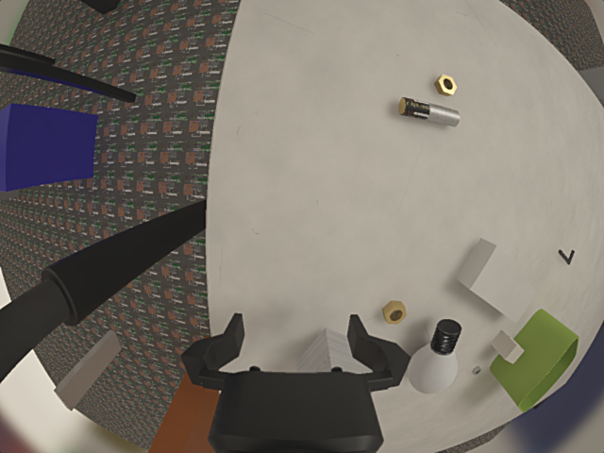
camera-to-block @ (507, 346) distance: 18.7 centimetres.
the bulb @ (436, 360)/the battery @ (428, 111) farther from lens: The bulb.
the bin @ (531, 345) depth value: 18.3 centimetres.
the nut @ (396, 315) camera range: 19.2 centimetres.
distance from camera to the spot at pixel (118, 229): 112.5 centimetres.
